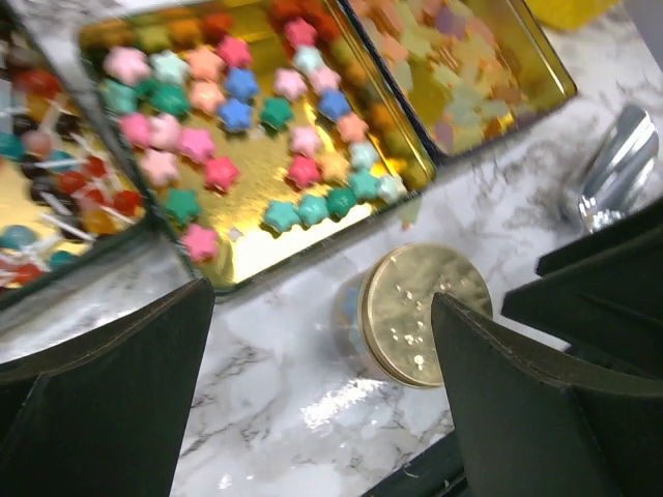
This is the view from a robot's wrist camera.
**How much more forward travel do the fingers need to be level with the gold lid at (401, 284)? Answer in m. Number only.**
0.053

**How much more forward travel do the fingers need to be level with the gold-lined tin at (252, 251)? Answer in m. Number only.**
0.095

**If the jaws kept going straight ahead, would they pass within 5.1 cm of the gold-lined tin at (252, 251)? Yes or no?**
No

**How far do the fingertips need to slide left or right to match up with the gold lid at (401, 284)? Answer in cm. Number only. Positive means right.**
4.4

